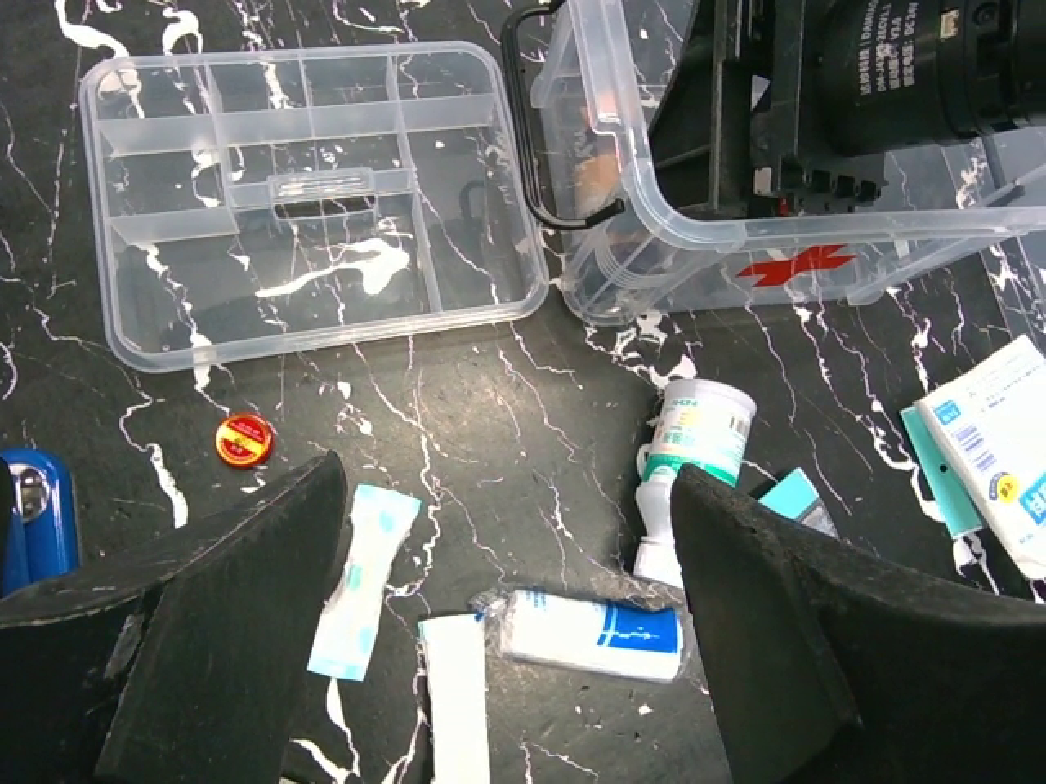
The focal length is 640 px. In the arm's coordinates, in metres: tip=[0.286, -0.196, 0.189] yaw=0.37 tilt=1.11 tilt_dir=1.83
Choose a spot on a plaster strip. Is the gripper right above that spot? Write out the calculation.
Plaster strip: pixel (368, 556)
Where the gripper would land: (433, 512)
Gap right in the image ≈ -0.031 m
Gap up in the image ≈ -0.021 m
Image right, in the arm's axes = (cos(yaw), sin(yaw)) = (cos(0.37), sin(0.37)) = (0.932, 0.362)
Image up, in the arm's axes = (-sin(yaw), cos(yaw)) = (-0.362, 0.932)
Move = gap right · image right + gap up · image up = -0.031 · (0.932, 0.362) + (-0.021) · (-0.362, 0.932) = (-0.021, -0.031) m
Target = tip + move = (0.286, -0.196) + (-0.021, -0.031) = (0.265, -0.227) m
Distance to move = √((-0.021)² + (-0.031)²) = 0.037 m
Lined up (within 0.02 m)? 0.037 ≥ 0.02, so no
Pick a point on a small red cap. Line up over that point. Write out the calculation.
Small red cap: pixel (245, 436)
Where the gripper would land: (433, 512)
Gap right in the image ≈ -0.090 m
Gap up in the image ≈ 0.033 m
Image right, in the arm's axes = (cos(yaw), sin(yaw)) = (cos(0.37), sin(0.37)) = (0.932, 0.362)
Image up, in the arm's axes = (-sin(yaw), cos(yaw)) = (-0.362, 0.932)
Move = gap right · image right + gap up · image up = -0.090 · (0.932, 0.362) + 0.033 · (-0.362, 0.932) = (-0.096, -0.002) m
Target = tip + move = (0.286, -0.196) + (-0.096, -0.002) = (0.190, -0.198) m
Distance to move = √((-0.096)² + (-0.002)²) = 0.096 m
Lined up before the move (within 0.02 m)? 0.096 ≥ 0.02, so no
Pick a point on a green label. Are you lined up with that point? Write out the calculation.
Green label: pixel (695, 428)
Where the gripper would land: (433, 512)
Gap right in the image ≈ 0.118 m
Gap up in the image ≈ 0.039 m
Image right, in the arm's axes = (cos(yaw), sin(yaw)) = (cos(0.37), sin(0.37)) = (0.932, 0.362)
Image up, in the arm's axes = (-sin(yaw), cos(yaw)) = (-0.362, 0.932)
Move = gap right · image right + gap up · image up = 0.118 · (0.932, 0.362) + 0.039 · (-0.362, 0.932) = (0.096, 0.079) m
Target = tip + move = (0.286, -0.196) + (0.096, 0.079) = (0.382, -0.117) m
Distance to move = √(0.096² + 0.079²) = 0.124 m
Lined up (within 0.02 m)? 0.124 ≥ 0.02, so no
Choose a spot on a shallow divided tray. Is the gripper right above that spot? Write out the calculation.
Shallow divided tray: pixel (329, 335)
Where the gripper would land: (433, 512)
Gap right in the image ≈ -0.054 m
Gap up in the image ≈ 0.079 m
Image right, in the arm's axes = (cos(yaw), sin(yaw)) = (cos(0.37), sin(0.37)) = (0.932, 0.362)
Image up, in the arm's axes = (-sin(yaw), cos(yaw)) = (-0.362, 0.932)
Move = gap right · image right + gap up · image up = -0.054 · (0.932, 0.362) + 0.079 · (-0.362, 0.932) = (-0.079, 0.054) m
Target = tip + move = (0.286, -0.196) + (-0.079, 0.054) = (0.207, -0.142) m
Distance to move = √((-0.079)² + 0.054²) = 0.096 m
Lined up (within 0.02 m)? 0.096 ≥ 0.02, so no
